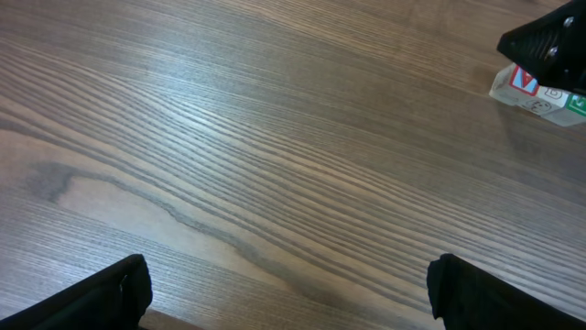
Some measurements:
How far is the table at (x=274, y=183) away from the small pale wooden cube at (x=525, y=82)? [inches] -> roughly 10.9 in
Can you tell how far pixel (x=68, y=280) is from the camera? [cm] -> 30.9 cm.
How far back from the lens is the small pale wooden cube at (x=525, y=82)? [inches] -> The depth is 11.8 in.
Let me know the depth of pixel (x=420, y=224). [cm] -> Estimated at 31.6 cm.
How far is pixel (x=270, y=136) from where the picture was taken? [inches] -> Estimated at 12.8 in.
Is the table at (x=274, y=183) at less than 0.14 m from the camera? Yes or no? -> no
